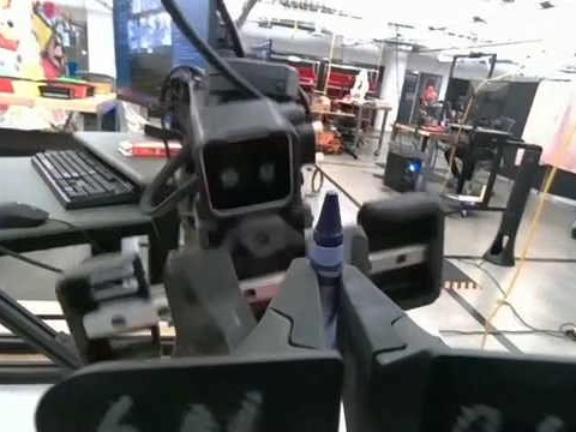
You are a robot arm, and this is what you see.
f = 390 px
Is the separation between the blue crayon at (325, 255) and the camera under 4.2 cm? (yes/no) No.
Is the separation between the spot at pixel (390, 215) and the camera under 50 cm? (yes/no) Yes.
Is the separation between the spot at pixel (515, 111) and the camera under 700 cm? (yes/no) Yes.
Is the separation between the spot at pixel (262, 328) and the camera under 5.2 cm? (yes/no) No.
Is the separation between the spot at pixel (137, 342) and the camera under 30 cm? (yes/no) Yes.
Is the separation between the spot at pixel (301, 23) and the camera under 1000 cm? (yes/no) Yes.
